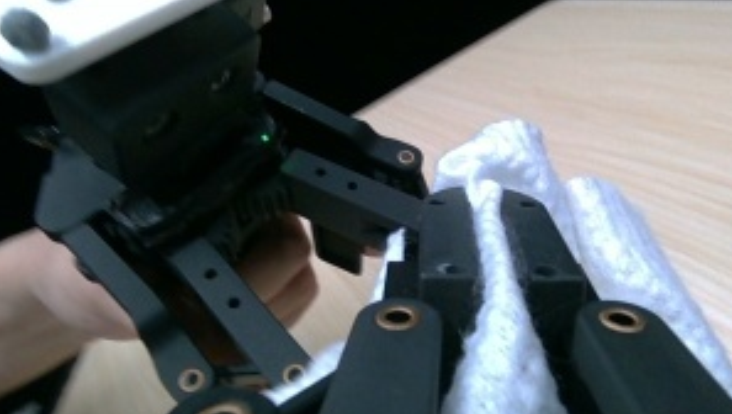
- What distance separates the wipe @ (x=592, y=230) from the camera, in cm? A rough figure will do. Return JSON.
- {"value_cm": 11}
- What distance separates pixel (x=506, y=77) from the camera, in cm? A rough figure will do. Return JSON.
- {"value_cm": 47}
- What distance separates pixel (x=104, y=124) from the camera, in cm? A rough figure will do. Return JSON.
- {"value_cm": 11}
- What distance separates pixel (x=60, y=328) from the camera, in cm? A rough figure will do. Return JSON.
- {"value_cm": 22}
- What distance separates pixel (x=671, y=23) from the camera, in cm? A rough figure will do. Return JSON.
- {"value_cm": 43}
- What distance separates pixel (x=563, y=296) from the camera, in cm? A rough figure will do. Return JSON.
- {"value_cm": 7}
